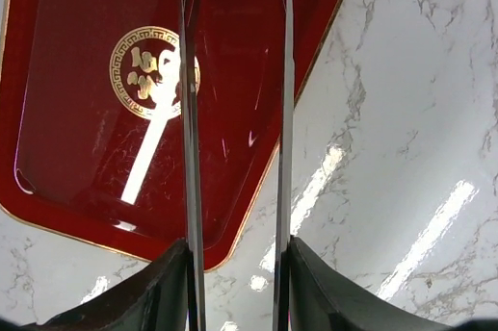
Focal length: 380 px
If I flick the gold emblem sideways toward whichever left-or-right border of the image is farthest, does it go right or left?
right

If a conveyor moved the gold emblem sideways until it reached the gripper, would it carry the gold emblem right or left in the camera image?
right

